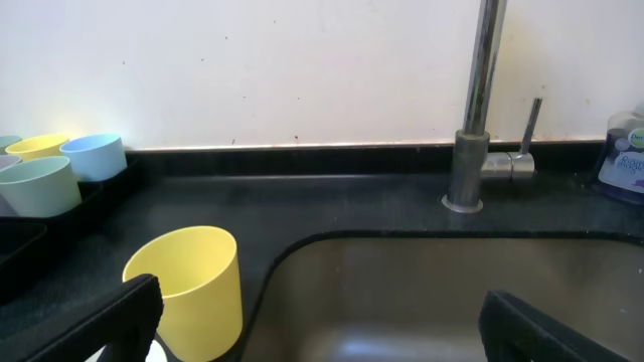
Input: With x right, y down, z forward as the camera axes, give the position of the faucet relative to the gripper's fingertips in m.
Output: (0.179, -0.056, 0.278)
